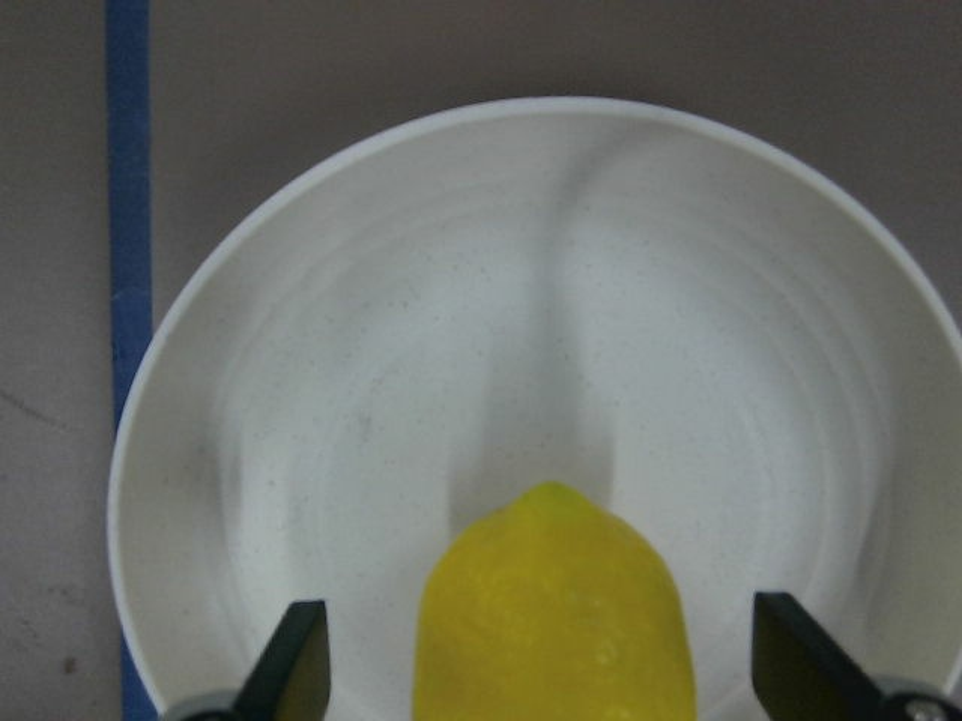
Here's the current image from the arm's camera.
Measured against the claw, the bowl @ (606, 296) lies right.
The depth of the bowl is 16.6 cm.
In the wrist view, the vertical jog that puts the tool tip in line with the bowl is 7.2 cm up.
